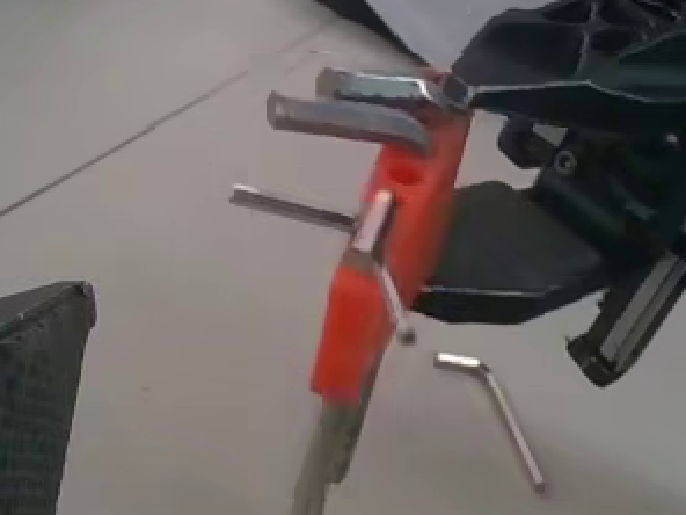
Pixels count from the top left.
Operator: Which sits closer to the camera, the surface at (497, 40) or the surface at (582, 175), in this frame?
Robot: surface at (497, 40)
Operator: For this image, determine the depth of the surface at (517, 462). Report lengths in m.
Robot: 0.351
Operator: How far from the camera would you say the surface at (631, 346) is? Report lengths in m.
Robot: 0.194
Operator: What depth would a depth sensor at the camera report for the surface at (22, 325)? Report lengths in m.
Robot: 0.082
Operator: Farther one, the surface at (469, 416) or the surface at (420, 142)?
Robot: surface at (469, 416)
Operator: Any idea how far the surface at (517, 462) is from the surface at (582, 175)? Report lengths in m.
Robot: 0.185
